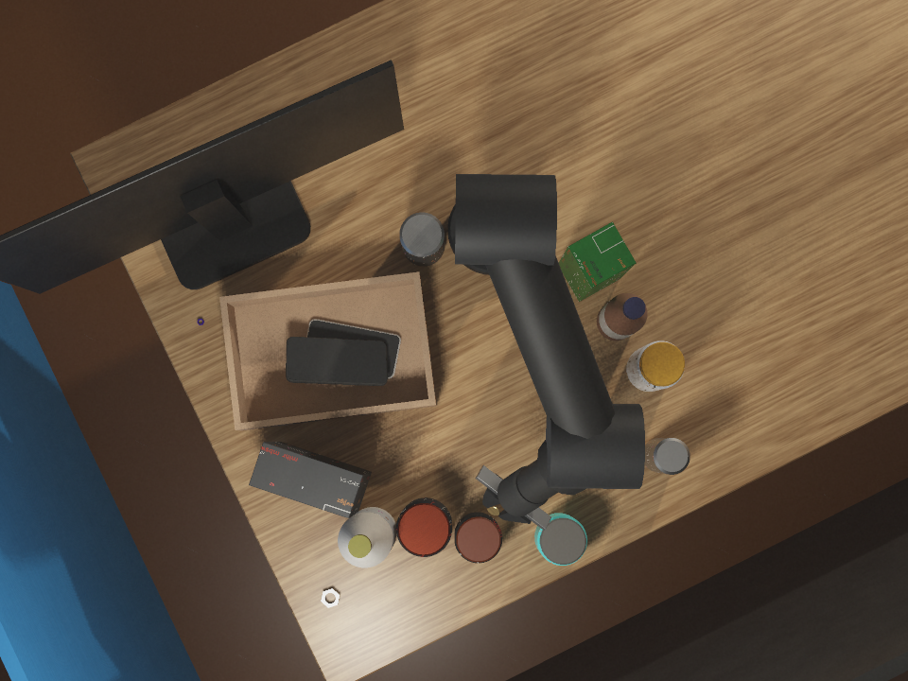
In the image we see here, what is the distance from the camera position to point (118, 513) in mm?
2822

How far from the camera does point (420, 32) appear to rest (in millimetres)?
2233

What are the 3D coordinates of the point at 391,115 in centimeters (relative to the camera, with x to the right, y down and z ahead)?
(-8.9, -31.9, 202.9)

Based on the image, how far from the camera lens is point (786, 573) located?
8.208ft

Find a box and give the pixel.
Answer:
(596, 261)

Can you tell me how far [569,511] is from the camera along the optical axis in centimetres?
218.1

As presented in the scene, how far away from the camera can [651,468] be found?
214.2 centimetres

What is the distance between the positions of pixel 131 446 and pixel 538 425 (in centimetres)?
101.5

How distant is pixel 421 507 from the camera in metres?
2.053

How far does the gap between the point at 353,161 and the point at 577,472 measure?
0.731 metres

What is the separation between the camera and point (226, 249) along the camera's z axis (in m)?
2.199

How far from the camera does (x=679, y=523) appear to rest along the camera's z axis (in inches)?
111.57

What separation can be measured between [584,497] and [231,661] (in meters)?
0.981

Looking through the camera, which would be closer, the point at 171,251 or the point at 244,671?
the point at 171,251

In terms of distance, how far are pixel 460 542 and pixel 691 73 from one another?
0.812 meters

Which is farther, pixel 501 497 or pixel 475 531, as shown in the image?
pixel 475 531

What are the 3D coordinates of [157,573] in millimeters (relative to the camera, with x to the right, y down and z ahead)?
(-587, 462, 2827)

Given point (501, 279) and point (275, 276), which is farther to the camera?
point (275, 276)

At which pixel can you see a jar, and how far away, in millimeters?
[655,366], 2044 millimeters
